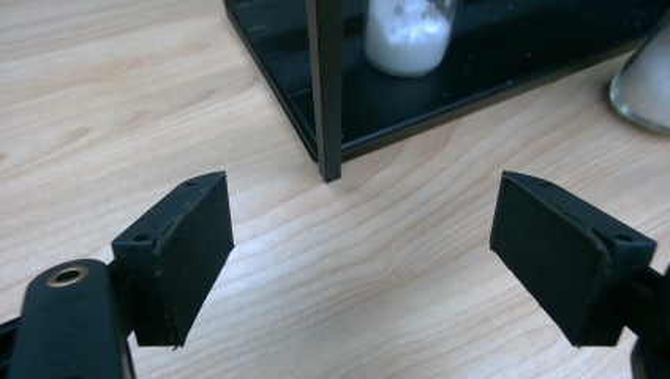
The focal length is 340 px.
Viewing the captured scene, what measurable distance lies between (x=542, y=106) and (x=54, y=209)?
0.31 meters

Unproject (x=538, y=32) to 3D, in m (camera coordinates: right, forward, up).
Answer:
(0.157, 0.260, 0.120)

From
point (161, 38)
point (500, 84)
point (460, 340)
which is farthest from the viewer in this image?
point (161, 38)

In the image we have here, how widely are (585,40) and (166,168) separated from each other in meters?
0.31

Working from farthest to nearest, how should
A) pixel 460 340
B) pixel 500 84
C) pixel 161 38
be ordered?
pixel 161 38 > pixel 500 84 > pixel 460 340

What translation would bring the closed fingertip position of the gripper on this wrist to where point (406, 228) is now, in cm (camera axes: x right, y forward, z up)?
(2.8, 6.8, -1.4)

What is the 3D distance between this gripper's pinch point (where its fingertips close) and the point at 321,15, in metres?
0.07

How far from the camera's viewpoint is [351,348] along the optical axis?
14.8 centimetres

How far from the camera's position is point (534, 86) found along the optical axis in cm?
24.0

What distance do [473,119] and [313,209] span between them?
0.409 ft

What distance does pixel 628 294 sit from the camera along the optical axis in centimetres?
6.7

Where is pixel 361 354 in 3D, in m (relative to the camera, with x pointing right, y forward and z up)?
(0.012, 0.146, -0.071)

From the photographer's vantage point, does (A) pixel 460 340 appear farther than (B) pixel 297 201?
No

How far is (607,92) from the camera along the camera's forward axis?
24.2 cm

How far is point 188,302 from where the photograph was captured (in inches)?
3.01

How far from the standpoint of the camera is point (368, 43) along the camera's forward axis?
0.741 ft

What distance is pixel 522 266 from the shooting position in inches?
3.53

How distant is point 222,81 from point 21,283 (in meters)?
0.17

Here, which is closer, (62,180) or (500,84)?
(62,180)

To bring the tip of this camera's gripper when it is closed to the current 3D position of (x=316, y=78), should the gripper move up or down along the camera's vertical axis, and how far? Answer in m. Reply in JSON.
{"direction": "up", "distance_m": 0.051}

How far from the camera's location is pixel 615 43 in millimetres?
252

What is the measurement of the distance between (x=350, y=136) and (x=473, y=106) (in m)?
0.09

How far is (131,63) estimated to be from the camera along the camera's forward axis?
0.26 meters

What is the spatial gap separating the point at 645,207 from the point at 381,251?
0.495ft

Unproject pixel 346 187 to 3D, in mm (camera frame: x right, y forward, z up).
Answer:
(8, 196, 1)

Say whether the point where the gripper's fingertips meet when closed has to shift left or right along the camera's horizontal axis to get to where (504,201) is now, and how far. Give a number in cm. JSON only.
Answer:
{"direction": "right", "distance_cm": 3.8}
